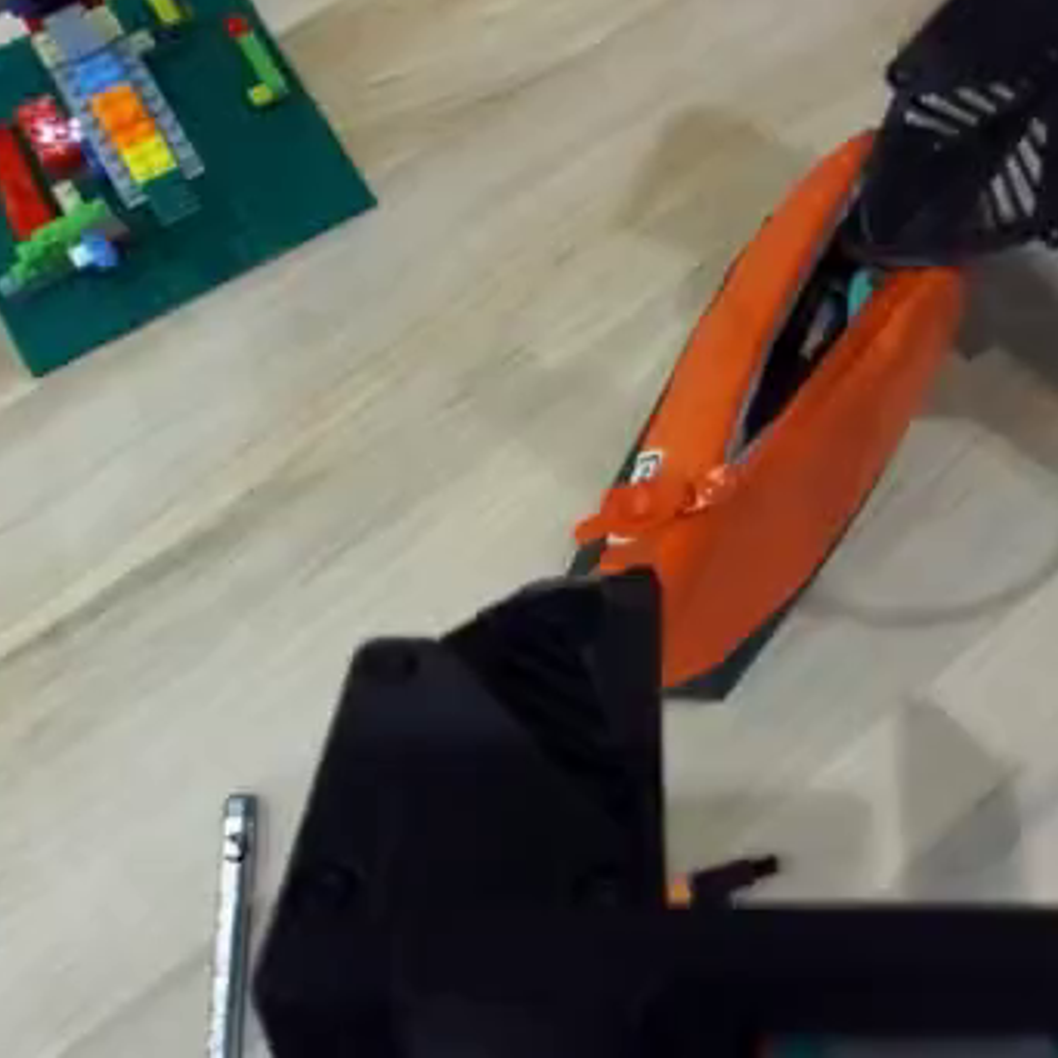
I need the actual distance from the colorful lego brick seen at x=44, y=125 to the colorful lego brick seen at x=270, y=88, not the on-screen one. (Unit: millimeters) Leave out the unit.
93
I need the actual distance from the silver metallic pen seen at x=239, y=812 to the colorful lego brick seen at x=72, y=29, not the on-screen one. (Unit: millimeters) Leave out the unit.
301
